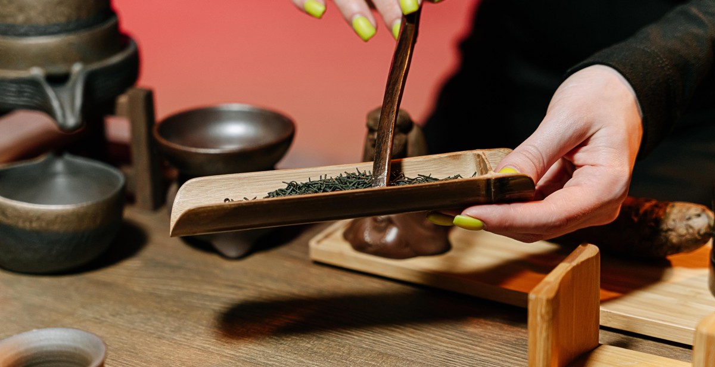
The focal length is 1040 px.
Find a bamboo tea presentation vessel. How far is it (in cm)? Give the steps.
Location: (347, 202)
Endpoints: (172, 211), (527, 177)
Size in the image = √((527 - 172)² + (211 - 177)²) = 357 px
Actual size ≈ 16.6 cm
Depth = focal length × actual size / size in the image = 1040 × 16.6 / 357 = 48.4 cm
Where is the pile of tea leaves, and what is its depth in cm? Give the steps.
Location: (346, 182)
Endpoints: (224, 199), (475, 174)
Size in the image = √((475 - 224)² + (199 - 174)²) = 252 px
Actual size ≈ 12.5 cm
Depth = focal length × actual size / size in the image = 1040 × 12.5 / 252 = 51.6 cm
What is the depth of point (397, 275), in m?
0.58
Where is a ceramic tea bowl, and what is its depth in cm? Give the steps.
Location: (224, 154)
Endpoints: (222, 254), (226, 103)
Size in the image = √((226 - 222)² + (254 - 103)²) = 151 px
Actual size ≈ 9.2 cm
Depth = focal length × actual size / size in the image = 1040 × 9.2 / 151 = 63.4 cm
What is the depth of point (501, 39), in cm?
74.6
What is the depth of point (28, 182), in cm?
63.7
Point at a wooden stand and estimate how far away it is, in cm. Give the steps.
Location: (142, 147)
Endpoints: (134, 87), (150, 209)
Size in the image = √((150 - 134)² + (209 - 87)²) = 123 px
Actual size ≈ 8.0 cm
Depth = focal length × actual size / size in the image = 1040 × 8.0 / 123 = 67.6 cm
